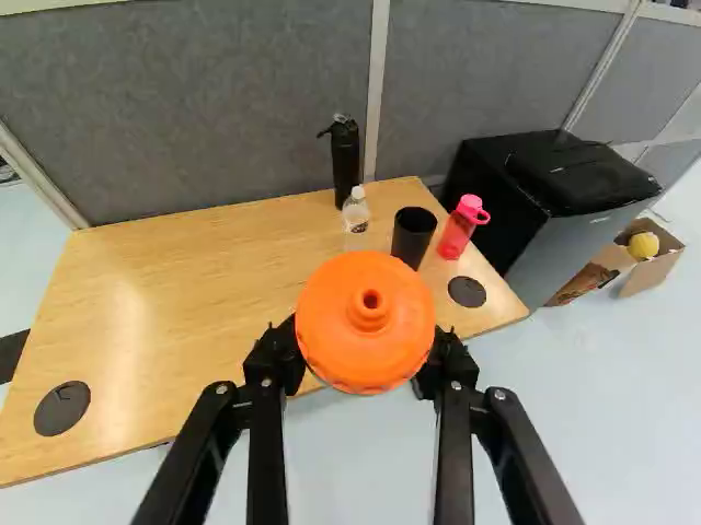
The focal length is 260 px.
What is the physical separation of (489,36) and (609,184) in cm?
51.3

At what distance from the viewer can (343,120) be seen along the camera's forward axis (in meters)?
0.611

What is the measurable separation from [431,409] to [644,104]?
1620mm

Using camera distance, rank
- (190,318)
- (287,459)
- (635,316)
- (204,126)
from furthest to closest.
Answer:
(635,316) → (287,459) → (204,126) → (190,318)

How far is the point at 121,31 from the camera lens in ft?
1.555

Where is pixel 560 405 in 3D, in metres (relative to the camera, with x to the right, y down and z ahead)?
(0.869, 0.577, 1.115)

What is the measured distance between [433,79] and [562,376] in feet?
4.404

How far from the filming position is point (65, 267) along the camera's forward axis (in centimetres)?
63.2

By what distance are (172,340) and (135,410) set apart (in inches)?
5.22

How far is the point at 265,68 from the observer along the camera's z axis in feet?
1.946

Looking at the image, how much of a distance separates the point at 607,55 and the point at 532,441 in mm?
1316

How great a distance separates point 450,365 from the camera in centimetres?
13.0

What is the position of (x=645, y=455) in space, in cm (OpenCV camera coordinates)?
(115.7, 74.2, 99.5)

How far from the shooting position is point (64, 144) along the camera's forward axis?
572 millimetres

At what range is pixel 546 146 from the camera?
2.617 feet

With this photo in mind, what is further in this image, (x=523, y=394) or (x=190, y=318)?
(x=523, y=394)

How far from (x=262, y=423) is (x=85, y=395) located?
599mm

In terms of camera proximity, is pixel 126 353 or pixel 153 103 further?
pixel 153 103

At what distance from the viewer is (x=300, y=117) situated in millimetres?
694

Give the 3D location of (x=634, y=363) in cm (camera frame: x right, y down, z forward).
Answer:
(134.3, 44.6, 123.6)

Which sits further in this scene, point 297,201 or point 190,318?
point 297,201

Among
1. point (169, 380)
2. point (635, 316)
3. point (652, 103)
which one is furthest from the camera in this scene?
point (635, 316)

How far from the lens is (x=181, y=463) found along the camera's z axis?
88 millimetres
